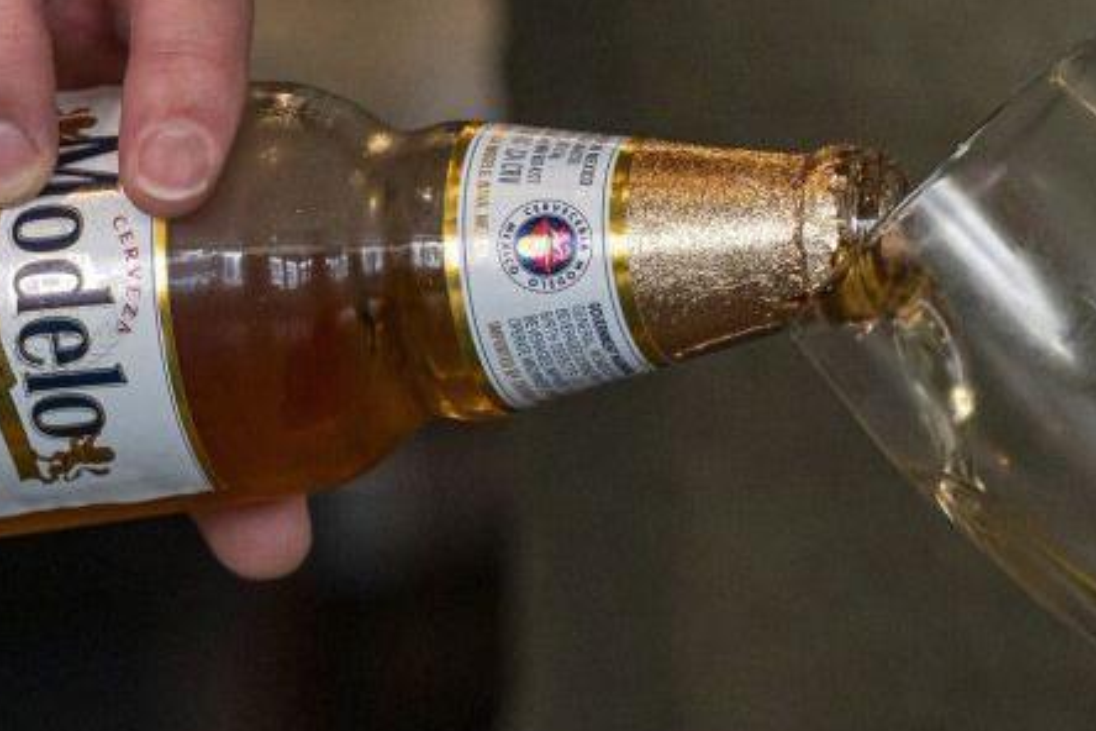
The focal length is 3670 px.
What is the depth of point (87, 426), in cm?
55.2
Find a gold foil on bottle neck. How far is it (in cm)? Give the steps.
Location: (734, 238)
Endpoints: (620, 285), (894, 174)
Size in the image = √((894 − 620)² + (285 − 174)²) = 296 px
True size ≈ 4.5 cm
Distance = focal length × true size ÷ size in the image = 3670 × 4.5 ÷ 296 = 55.8 cm
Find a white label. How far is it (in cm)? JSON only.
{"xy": [18, 344], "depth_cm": 54.6}
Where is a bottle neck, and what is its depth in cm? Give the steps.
Location: (638, 248)
Endpoints: (450, 277), (889, 203)
Size in the image = √((889 − 450)² + (277 − 203)²) = 445 px
True size ≈ 6.9 cm
Distance = focal length × true size ÷ size in the image = 3670 × 6.9 ÷ 445 = 56.9 cm
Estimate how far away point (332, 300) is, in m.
0.57
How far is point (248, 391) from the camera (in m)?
0.57
